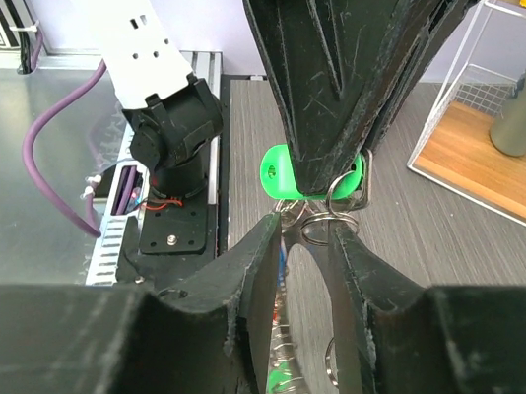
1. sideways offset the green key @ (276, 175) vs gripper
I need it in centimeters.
1.1 centimeters left
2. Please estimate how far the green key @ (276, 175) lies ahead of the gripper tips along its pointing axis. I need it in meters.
approximately 0.019 meters
